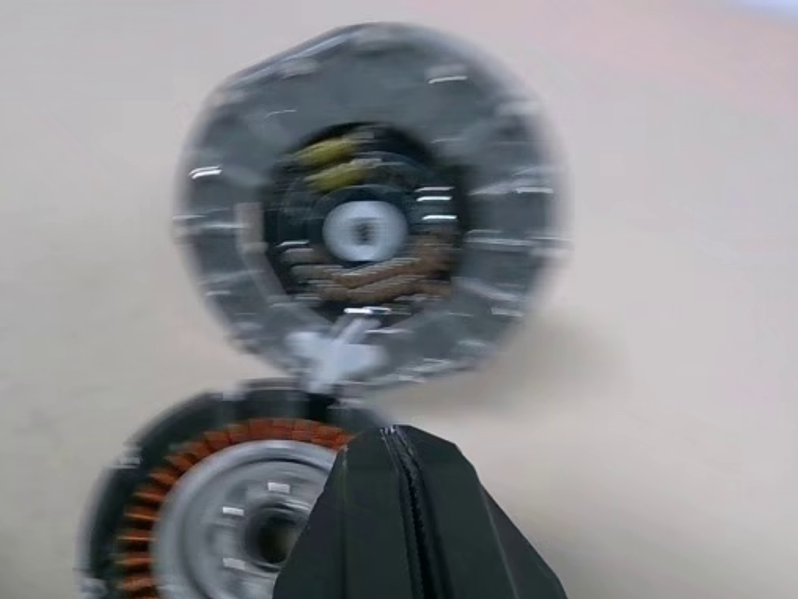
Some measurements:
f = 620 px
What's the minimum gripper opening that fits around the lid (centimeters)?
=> 9
